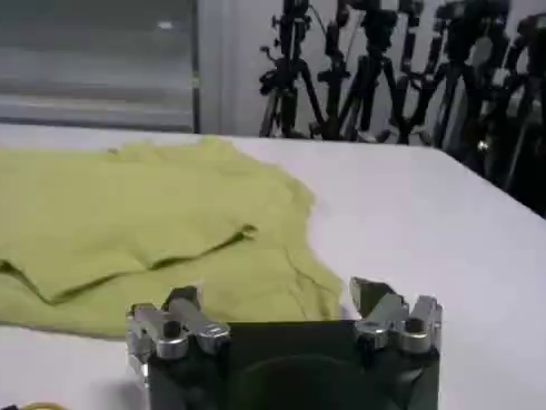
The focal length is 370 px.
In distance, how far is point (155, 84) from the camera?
135.3 centimetres

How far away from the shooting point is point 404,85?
1261 millimetres

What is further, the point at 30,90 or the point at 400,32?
the point at 400,32

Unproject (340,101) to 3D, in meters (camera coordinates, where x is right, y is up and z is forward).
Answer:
(0.217, 0.330, 1.189)

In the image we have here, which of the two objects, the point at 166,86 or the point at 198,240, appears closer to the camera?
the point at 198,240

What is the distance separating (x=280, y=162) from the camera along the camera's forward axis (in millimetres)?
503

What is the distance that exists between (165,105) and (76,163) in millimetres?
710

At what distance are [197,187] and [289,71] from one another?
2.408 ft

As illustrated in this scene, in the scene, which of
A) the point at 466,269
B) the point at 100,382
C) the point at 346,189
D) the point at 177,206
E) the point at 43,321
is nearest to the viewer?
the point at 100,382

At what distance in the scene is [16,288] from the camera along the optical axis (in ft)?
0.754

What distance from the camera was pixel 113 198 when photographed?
35.9 centimetres

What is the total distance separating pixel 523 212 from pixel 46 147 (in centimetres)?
60.1

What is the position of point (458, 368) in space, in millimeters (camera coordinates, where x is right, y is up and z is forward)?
(100, -87, 194)

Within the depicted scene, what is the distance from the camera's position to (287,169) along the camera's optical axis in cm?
47.5

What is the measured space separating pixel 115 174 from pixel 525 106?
1.238m

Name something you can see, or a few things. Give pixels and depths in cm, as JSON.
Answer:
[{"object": "shirt", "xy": [102, 213], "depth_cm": 33.0}]

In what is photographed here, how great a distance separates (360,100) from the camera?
117.0 cm

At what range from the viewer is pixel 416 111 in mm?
1325
